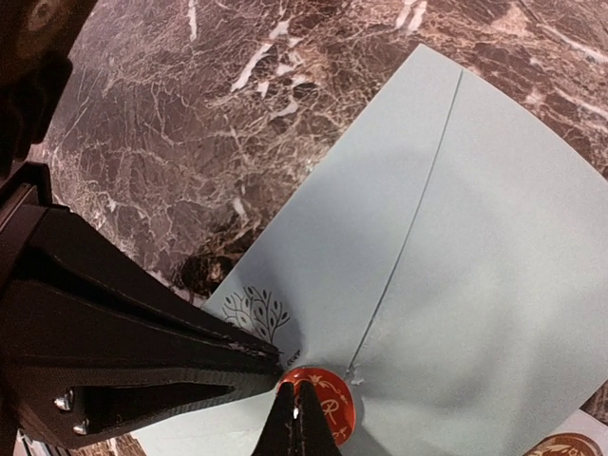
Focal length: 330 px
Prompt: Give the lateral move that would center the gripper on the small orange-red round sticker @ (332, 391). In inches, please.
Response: right: 0.4 inches

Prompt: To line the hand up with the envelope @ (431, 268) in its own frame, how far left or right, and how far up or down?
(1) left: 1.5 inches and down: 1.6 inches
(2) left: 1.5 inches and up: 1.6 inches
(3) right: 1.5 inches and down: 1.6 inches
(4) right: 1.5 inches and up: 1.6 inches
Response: (4)

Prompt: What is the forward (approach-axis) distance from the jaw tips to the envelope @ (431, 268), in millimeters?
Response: 9 millimeters

